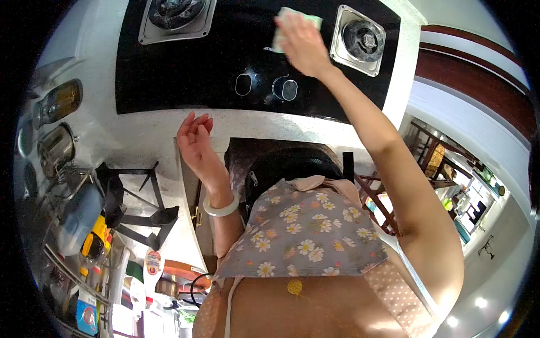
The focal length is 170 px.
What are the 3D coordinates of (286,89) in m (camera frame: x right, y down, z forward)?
(0.018, -0.186, 0.349)

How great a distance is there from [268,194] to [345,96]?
0.247 metres

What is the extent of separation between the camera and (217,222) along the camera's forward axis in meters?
0.324

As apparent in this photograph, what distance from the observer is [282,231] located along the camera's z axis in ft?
0.692

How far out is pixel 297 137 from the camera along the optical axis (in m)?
0.466

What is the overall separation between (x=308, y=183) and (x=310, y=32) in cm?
33.3

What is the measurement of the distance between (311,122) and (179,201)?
46.1cm

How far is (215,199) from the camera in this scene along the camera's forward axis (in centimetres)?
29.6

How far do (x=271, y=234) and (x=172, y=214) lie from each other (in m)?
0.379

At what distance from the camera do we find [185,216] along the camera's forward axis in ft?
1.685

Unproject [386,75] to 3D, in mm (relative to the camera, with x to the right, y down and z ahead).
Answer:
(336, -306, 395)

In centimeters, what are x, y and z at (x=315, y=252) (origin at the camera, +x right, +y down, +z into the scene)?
(3.9, 8.4, 16.9)

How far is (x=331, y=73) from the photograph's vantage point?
0.949 feet

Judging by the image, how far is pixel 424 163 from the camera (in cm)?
149.4

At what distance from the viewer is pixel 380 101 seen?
450 mm

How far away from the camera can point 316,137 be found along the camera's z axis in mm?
478
